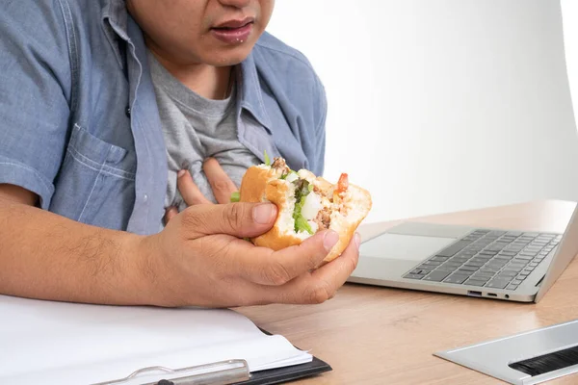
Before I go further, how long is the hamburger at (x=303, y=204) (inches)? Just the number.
3.8

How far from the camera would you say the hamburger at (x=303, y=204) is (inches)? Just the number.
34.1

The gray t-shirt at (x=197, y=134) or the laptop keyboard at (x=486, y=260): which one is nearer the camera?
laptop keyboard

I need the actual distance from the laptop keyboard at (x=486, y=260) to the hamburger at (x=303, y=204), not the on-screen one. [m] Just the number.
0.249

